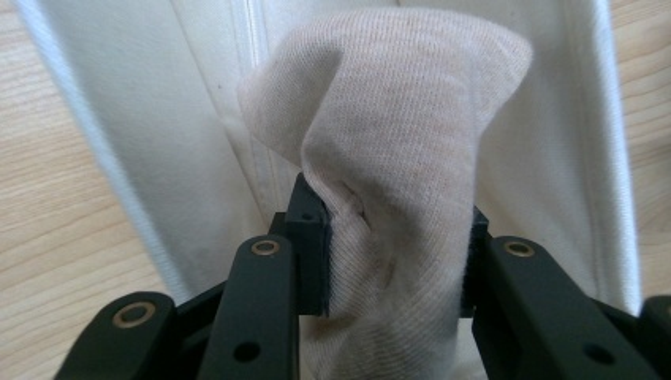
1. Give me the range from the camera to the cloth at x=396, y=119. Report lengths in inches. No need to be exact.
about 3 in
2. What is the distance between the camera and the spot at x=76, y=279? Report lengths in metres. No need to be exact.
about 0.16 m
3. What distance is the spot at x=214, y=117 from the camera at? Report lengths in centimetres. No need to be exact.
about 14 cm
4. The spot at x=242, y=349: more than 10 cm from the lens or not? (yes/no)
no
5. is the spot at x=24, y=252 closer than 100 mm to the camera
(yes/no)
no
